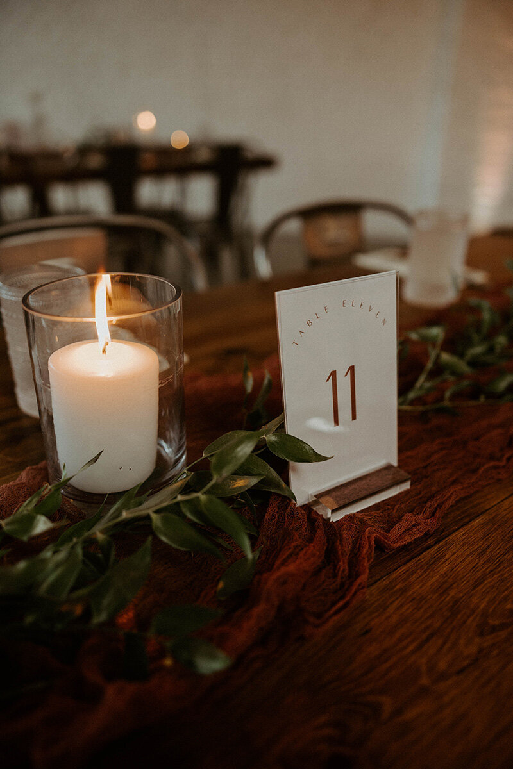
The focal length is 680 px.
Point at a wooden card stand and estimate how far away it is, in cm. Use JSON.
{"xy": [361, 492], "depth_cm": 47.4}
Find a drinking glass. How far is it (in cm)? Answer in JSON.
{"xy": [436, 258], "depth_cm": 89.8}
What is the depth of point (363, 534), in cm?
43.6
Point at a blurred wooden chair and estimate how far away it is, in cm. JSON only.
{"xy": [327, 234], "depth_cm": 138.6}
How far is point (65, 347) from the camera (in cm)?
44.1
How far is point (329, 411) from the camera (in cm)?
47.0
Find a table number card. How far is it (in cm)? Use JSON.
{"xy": [342, 389], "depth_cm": 47.5}
